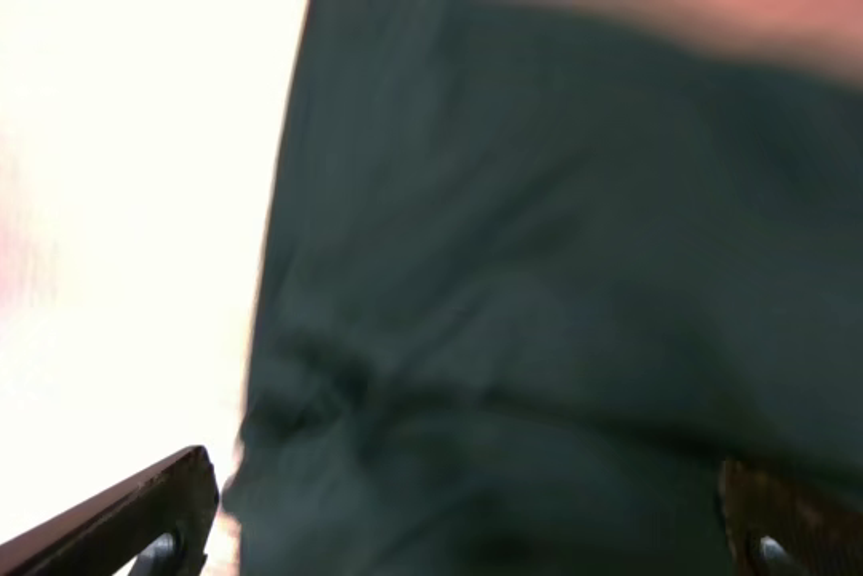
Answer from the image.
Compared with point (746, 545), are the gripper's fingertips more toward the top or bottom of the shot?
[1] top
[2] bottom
1
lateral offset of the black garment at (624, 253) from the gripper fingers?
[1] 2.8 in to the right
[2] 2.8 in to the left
1
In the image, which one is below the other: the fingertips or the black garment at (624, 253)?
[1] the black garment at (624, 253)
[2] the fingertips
2
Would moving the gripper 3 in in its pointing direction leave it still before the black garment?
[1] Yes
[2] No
1
